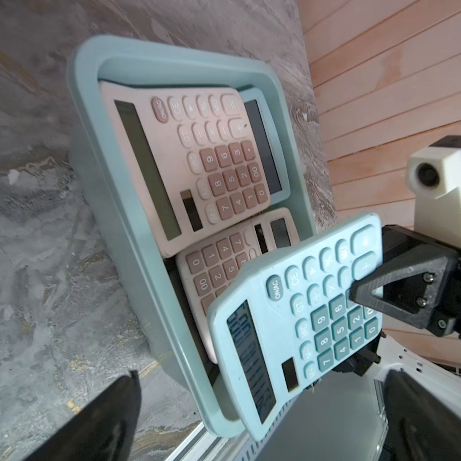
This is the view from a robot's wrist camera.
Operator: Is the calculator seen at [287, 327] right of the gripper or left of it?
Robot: Right
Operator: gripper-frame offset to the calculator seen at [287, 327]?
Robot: Right by 1.7 cm, down by 4.3 cm, forward by 6.8 cm
